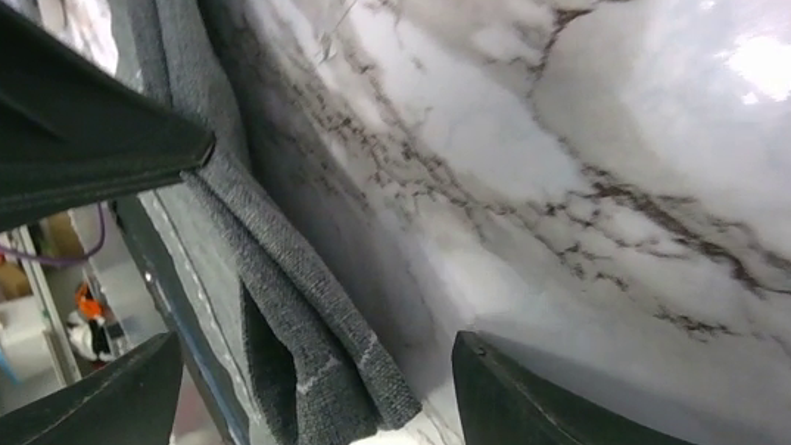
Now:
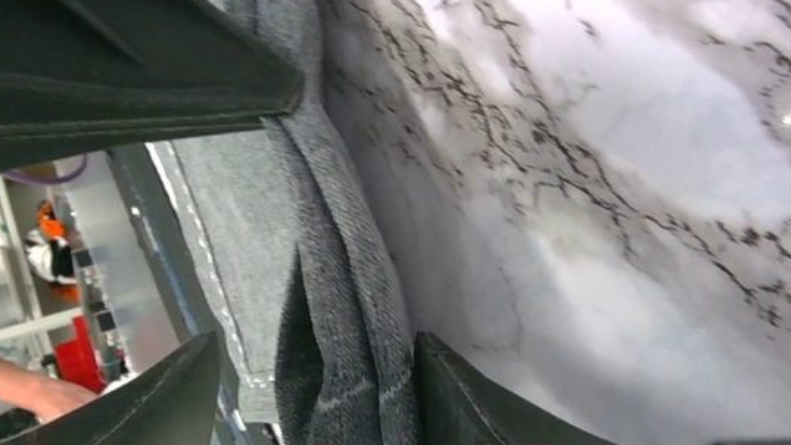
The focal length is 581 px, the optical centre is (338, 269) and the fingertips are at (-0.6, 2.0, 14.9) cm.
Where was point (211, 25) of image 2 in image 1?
[124, 102]
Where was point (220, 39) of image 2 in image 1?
[135, 112]
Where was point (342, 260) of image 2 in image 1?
[277, 269]
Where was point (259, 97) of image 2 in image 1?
[174, 156]
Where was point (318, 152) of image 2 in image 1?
[232, 191]
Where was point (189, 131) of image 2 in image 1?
[119, 192]
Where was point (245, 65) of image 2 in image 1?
[159, 131]
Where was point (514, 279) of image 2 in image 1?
[419, 278]
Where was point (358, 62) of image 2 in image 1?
[281, 115]
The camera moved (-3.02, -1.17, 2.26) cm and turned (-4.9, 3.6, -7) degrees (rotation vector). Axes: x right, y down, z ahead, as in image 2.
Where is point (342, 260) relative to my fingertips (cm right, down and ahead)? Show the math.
Match in image 1: (277, 269)
Lens distortion: small
With the camera's turn undone = (277, 269) rotated by (4.9, -3.6, 7) degrees = (243, 209)
Parallax in x = 243 − 342 = -99 px
Pixels from centre = 243 − 338 = -95 px
Depth = (focal length × move right − pixels from centre × move ahead) ÷ parallax = (581 × (-3.02) − (-95) × 2.26) ÷ (-99) = (-1754.62 − (-214.7)) ÷ (-99) = -1539.92 ÷ (-99) = 15.6 cm
Right of the camera = (x − centre x) × depth ÷ focal length = (342 − 338) × 15.6 ÷ 581 = 0.1 cm
Down from the camera = (y − centre y) × depth ÷ focal length = (260 − 269) × 15.6 ÷ 581 = -0.2 cm
From the fingertips = (right, down, depth) − fingertips = (0.1, -0.2, 15.6) − (-0.6, 2.0, 14.9) = (0.7, -2.2, 0.7) cm
If I closed now, would that point be between the fingertips? no
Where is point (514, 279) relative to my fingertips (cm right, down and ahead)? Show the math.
Match in image 1: (419, 278)
Lens distortion: small
With the camera's turn undone = (419, 278) rotated by (4.9, -3.6, 7) degrees = (384, 236)
Parallax in x = 384 − 514 = -130 px
Pixels from centre = 384 − 338 = 46 px
Depth = (focal length × move right − pixels from centre × move ahead) ÷ parallax = (581 × (-3.02) − 46 × 2.26) ÷ (-130) = (-1754.62 − 103.96) ÷ (-130) = -1858.58 ÷ (-130) = 14.3 cm
Right of the camera = (x − centre x) × depth ÷ focal length = (514 − 338) × 14.3 ÷ 581 = 4.3 cm
Down from the camera = (y − centre y) × depth ÷ focal length = (279 − 269) × 14.3 ÷ 581 = 0.2 cm
From the fingertips = (right, down, depth) − fingertips = (4.3, 0.2, 14.3) − (-0.6, 2.0, 14.9) = (4.9, -1.8, -0.6) cm
If I closed now, would that point be between the fingertips? maybe
